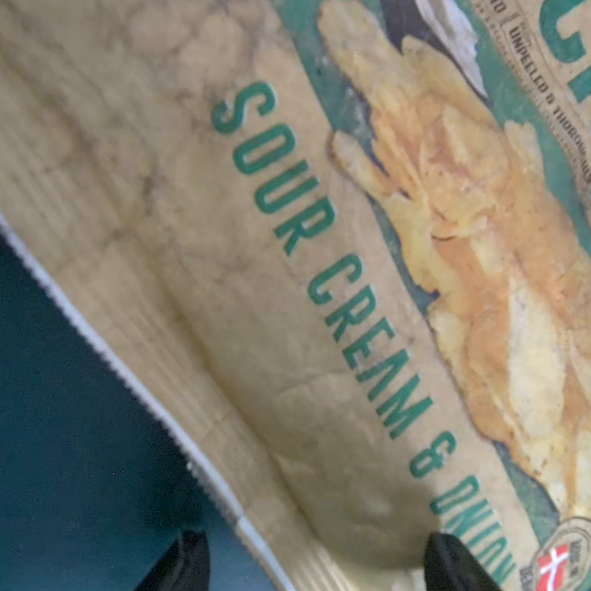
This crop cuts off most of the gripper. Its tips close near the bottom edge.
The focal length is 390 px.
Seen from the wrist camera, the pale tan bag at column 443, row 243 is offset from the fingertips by 2.9 cm right.
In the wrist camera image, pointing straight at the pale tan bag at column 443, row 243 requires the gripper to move up.
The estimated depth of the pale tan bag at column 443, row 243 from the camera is 9.3 cm.
